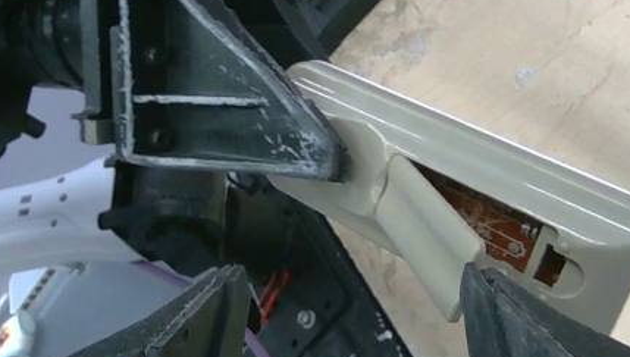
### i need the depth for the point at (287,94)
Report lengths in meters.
about 0.204 meters

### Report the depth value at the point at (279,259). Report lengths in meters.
about 0.509 meters

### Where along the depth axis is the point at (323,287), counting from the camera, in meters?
about 0.475 meters

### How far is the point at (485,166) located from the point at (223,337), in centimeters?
about 9.6 centimeters

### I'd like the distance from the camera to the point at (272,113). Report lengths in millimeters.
about 209 millimeters

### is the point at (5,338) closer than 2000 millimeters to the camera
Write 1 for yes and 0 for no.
1

